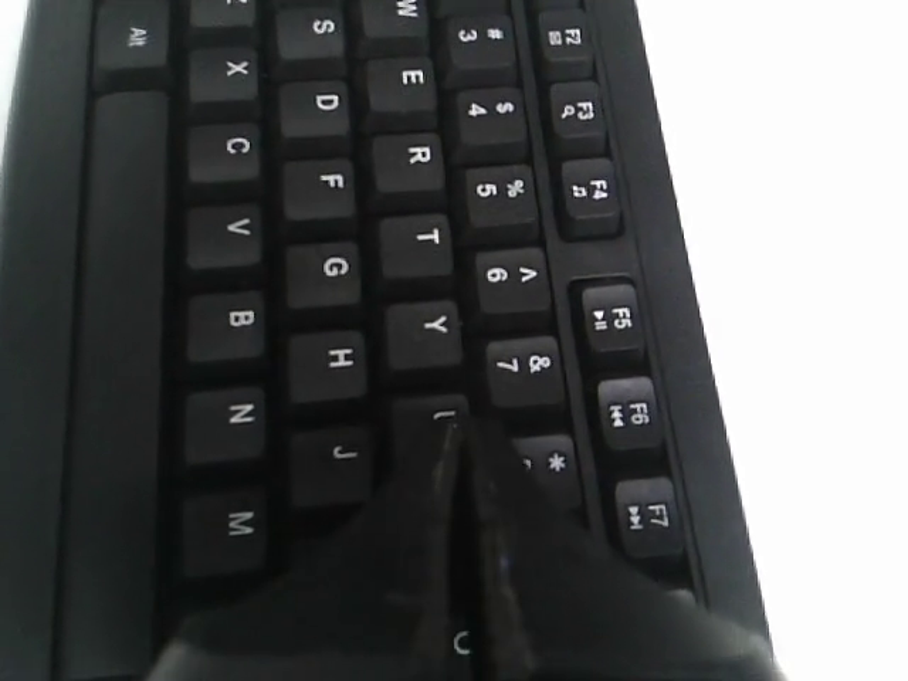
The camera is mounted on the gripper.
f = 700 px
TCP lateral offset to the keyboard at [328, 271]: left 2.6 centimetres
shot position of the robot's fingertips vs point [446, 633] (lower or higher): higher
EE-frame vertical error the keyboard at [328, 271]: up 3.2 centimetres
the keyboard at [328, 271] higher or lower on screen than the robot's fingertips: higher
